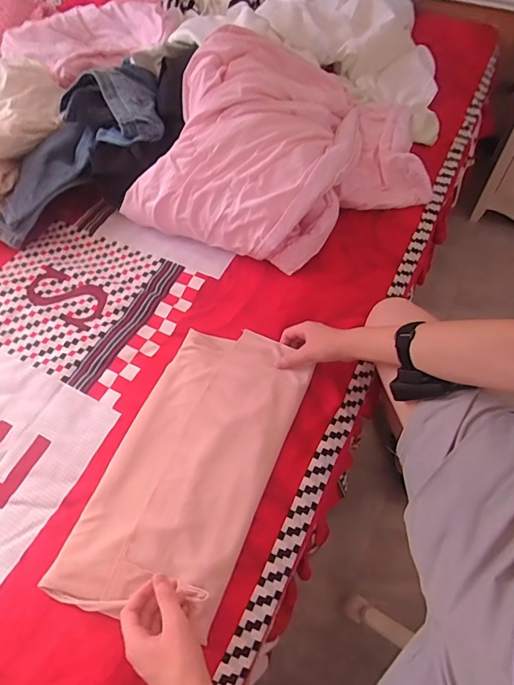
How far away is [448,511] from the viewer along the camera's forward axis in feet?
1.700

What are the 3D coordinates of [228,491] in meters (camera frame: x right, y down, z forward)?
(-0.040, 0.210, 0.619)

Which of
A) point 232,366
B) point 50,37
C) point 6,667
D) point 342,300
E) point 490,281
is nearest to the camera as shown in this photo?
point 6,667

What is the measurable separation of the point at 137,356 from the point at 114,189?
34.8cm

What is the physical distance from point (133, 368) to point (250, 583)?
370 mm

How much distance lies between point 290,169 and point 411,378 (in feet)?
1.306

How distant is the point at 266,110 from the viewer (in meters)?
0.776

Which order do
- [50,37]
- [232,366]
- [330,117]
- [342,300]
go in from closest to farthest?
1. [232,366]
2. [342,300]
3. [330,117]
4. [50,37]

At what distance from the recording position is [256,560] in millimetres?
600

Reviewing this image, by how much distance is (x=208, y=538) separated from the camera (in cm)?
58.6

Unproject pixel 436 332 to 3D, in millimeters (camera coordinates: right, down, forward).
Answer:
(221, -12, 541)

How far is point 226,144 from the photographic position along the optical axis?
75.4 centimetres

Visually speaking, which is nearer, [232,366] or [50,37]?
[232,366]

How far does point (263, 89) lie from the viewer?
78.7 cm

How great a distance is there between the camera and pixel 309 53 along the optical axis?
1.006 metres

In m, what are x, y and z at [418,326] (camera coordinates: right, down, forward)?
(0.209, -0.021, 0.571)

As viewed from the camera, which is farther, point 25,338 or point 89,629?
point 25,338

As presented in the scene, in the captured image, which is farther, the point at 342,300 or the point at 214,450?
the point at 342,300

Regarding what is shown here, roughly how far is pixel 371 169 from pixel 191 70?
1.285 ft

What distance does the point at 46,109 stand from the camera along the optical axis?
0.953m

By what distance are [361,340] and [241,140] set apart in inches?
15.94

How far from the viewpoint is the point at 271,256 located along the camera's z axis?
2.647 ft

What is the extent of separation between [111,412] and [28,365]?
0.603 feet
